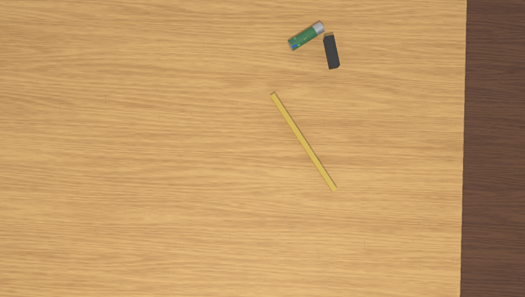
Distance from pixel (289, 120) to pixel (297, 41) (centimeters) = 14.7 cm
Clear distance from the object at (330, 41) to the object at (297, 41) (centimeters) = 1.1 cm
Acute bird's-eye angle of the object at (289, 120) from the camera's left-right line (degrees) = 57 deg
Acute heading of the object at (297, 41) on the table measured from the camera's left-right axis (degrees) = 32 deg
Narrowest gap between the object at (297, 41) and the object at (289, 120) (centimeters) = 8.7 cm
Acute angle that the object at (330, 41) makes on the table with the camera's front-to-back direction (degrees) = 15 deg
